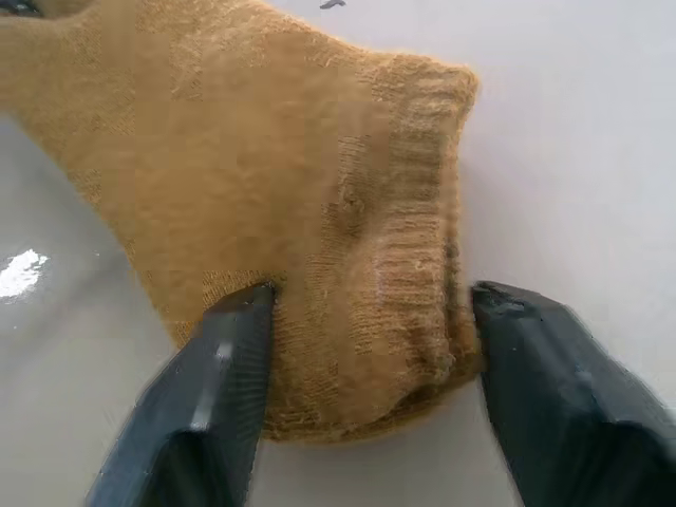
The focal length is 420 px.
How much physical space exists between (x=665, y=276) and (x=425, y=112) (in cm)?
7.8

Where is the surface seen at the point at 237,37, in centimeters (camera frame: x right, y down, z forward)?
(-2.7, -6.2, 11.7)

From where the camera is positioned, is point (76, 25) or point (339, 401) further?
point (76, 25)

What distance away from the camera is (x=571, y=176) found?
11.8 cm

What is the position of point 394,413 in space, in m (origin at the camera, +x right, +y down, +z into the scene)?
(0.012, 0.031, 0.081)

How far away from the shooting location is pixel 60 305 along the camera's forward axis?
11.0 centimetres

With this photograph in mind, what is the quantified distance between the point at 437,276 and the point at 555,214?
0.175 feet

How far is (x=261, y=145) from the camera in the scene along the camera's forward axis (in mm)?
107

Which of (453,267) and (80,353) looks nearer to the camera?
(453,267)

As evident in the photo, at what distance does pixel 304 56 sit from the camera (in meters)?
0.110

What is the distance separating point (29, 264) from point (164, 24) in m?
0.079

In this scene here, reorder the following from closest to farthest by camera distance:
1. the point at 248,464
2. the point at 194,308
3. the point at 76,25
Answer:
the point at 248,464, the point at 194,308, the point at 76,25

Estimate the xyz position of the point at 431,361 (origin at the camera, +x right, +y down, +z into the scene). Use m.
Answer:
(0.019, 0.020, 0.077)

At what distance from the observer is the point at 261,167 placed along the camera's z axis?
0.106 m

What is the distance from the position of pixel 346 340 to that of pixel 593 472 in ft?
0.148

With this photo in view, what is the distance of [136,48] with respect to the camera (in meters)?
0.121

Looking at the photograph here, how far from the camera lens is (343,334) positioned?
0.277 feet

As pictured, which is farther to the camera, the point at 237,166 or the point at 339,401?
the point at 237,166

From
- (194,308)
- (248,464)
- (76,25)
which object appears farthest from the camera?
(76,25)

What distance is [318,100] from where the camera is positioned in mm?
106

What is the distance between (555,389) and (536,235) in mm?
56

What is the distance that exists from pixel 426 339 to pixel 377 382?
1.2 cm

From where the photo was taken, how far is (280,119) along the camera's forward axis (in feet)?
0.354
